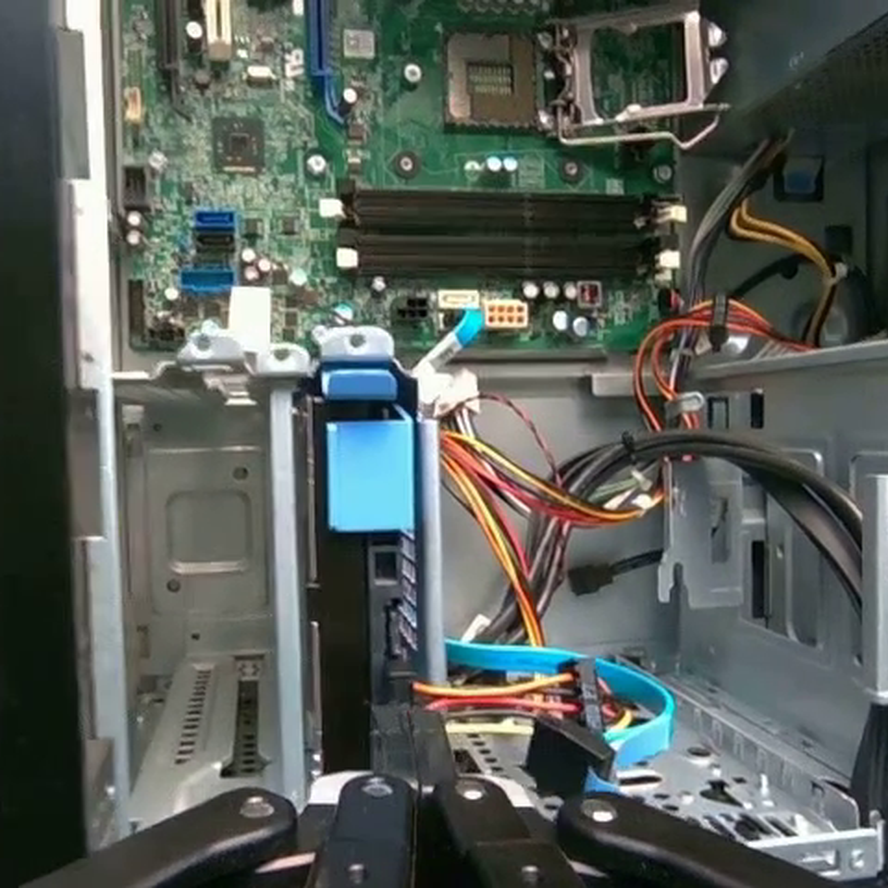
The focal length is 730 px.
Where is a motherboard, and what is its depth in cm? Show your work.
Pixel: (341, 161)
Edges: (123, 178), (674, 178)
Span in pixels = 674 - 123 = 551 px
Actual span ≈ 24.1 cm
Depth = focal length * actual span / span in pixels = 730 * 24.1 / 551 = 31.9 cm
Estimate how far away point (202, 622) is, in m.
0.32
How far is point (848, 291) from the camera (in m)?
0.35
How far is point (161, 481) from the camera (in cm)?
32.0
